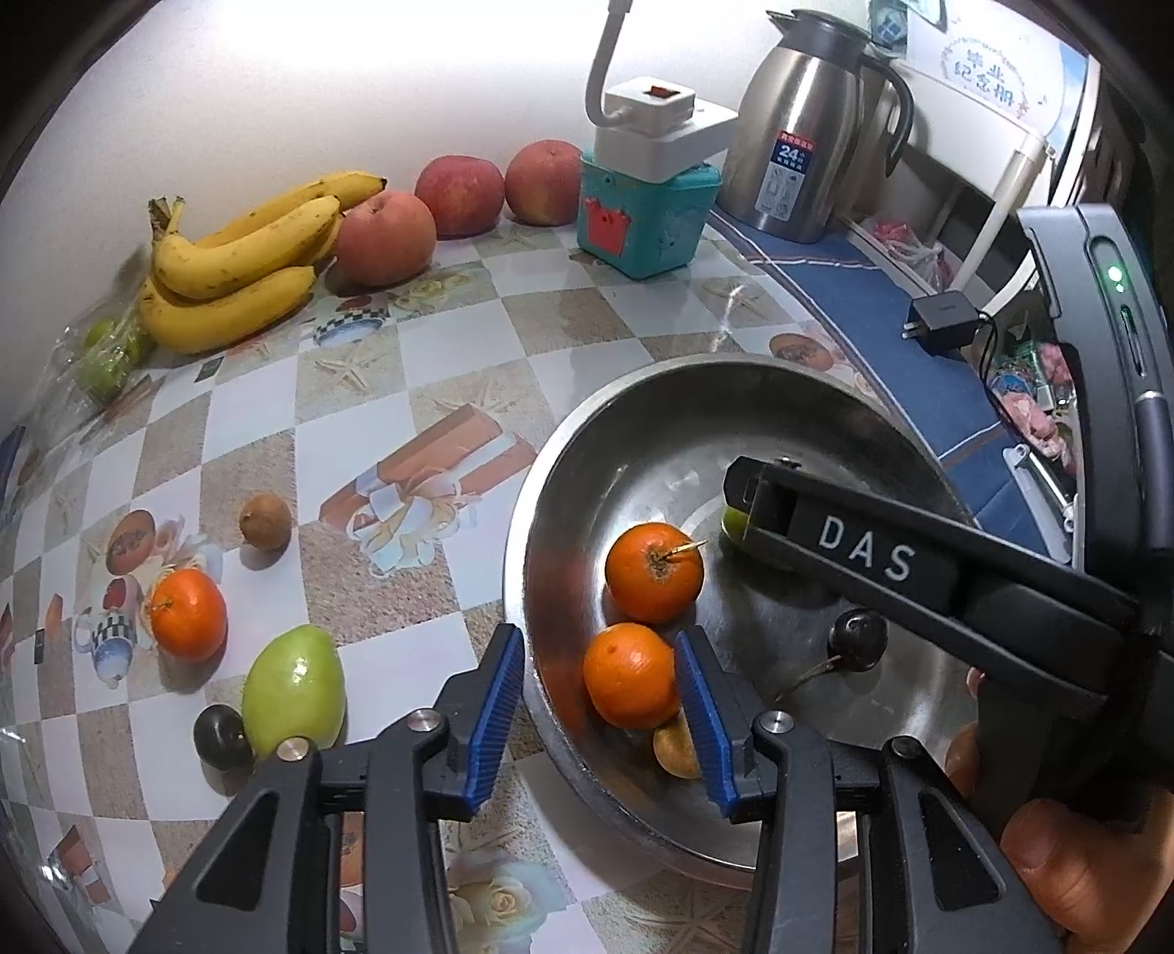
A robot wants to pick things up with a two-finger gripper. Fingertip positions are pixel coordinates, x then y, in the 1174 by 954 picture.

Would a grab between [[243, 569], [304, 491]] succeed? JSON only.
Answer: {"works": true}

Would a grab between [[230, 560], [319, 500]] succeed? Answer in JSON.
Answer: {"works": true}

